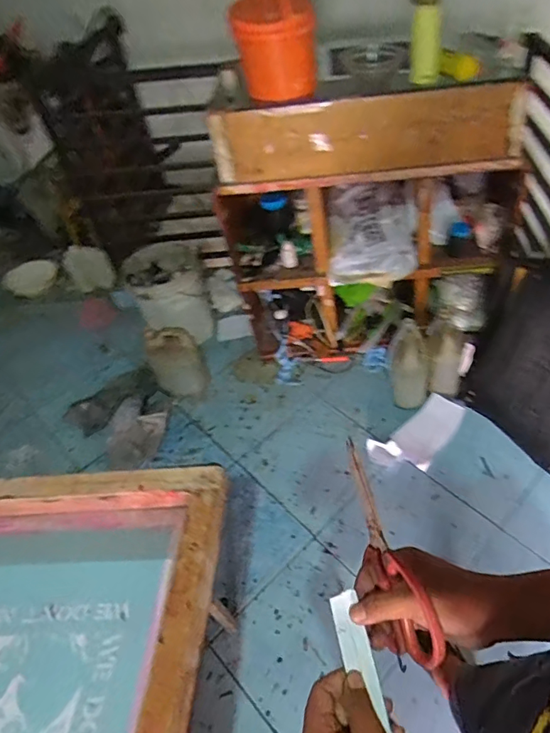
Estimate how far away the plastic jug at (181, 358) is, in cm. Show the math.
Edges: (177, 327), (177, 398)
Real span: about 25.8 cm
Span in the image = 398 - 327 = 71 px
Focal length: about 480 px
Depth = focal length * real span / span in the image = 480 * 25.8 / 71 = 174.4 cm
